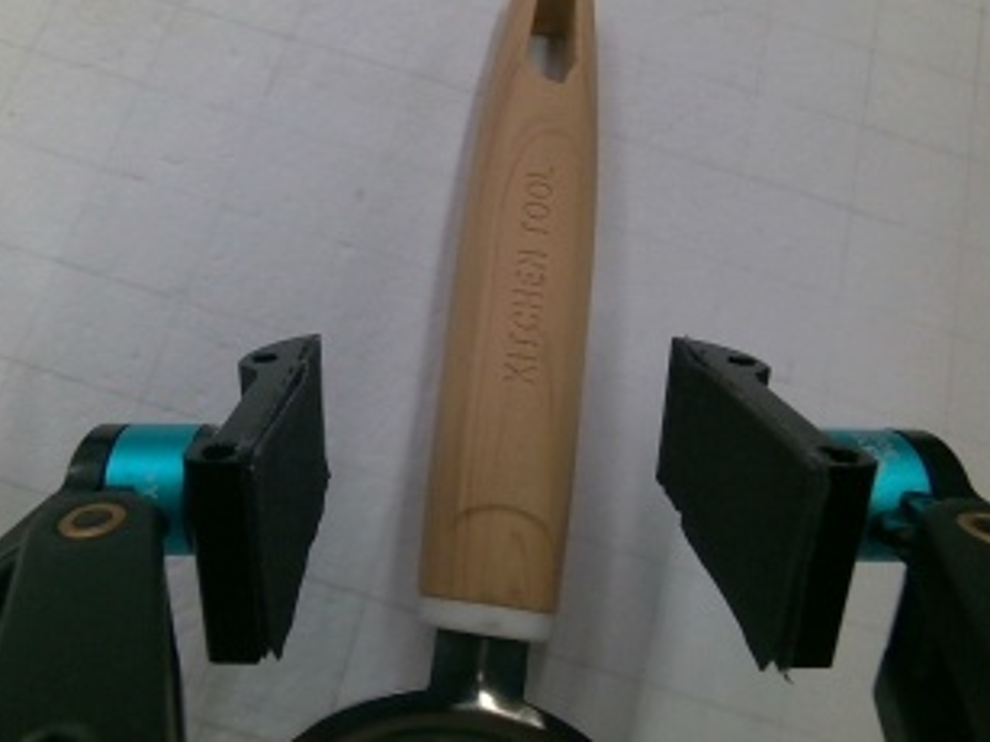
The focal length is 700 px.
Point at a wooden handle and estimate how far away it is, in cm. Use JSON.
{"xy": [519, 309], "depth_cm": 10.8}
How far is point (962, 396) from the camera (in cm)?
13.0
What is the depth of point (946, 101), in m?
0.148
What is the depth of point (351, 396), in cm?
12.2
